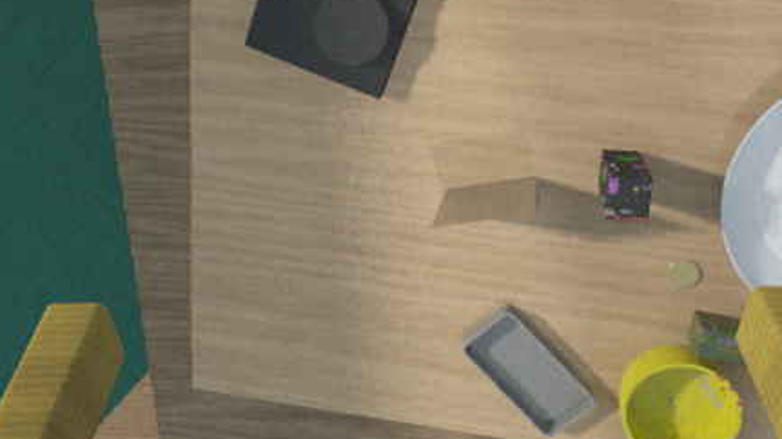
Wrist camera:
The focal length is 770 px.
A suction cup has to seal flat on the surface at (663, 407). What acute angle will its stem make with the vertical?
0 deg.
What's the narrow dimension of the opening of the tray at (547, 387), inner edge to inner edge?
4.5 centimeters.
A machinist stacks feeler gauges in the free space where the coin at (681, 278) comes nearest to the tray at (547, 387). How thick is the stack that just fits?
9.5 centimeters.
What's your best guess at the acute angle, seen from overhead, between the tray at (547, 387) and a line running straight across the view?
45 deg.
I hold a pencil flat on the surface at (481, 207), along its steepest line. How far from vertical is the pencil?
0 deg.
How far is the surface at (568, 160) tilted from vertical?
90 deg.
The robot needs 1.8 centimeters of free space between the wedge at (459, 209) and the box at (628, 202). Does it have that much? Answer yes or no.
Yes.
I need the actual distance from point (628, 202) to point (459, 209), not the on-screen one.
10.3 centimeters.
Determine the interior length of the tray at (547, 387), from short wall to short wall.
9.3 centimeters.
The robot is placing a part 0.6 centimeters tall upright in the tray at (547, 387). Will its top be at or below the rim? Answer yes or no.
Yes.
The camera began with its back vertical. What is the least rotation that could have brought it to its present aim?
68 deg.
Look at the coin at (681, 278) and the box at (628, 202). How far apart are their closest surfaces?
5.9 centimeters.
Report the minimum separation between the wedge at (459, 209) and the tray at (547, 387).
7.6 centimeters.
